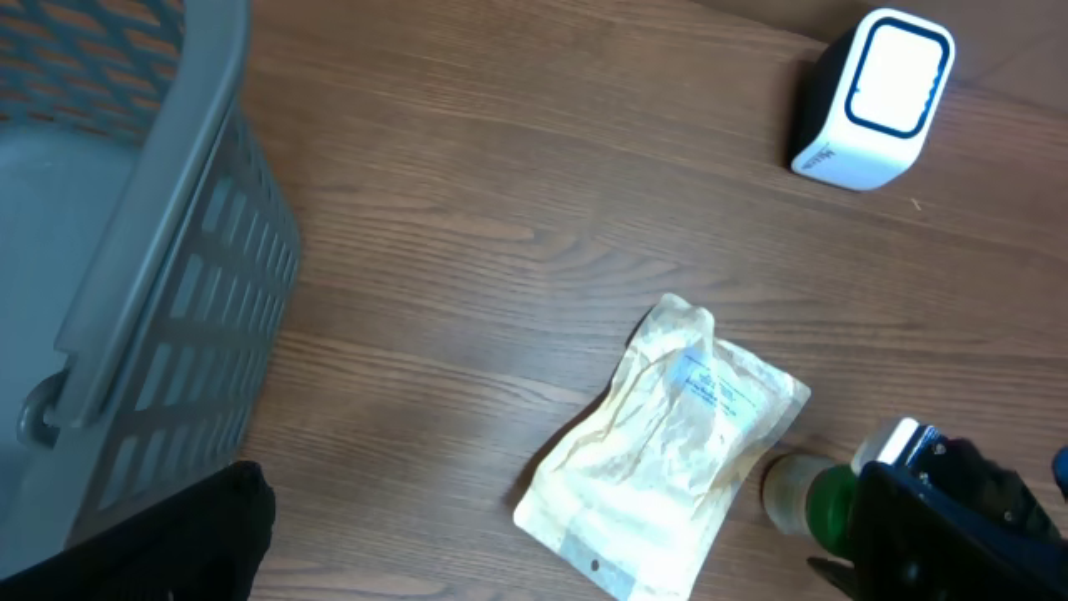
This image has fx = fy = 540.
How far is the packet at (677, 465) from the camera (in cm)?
41.3
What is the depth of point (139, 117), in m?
0.34
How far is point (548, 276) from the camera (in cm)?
45.3
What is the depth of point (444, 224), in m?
0.45
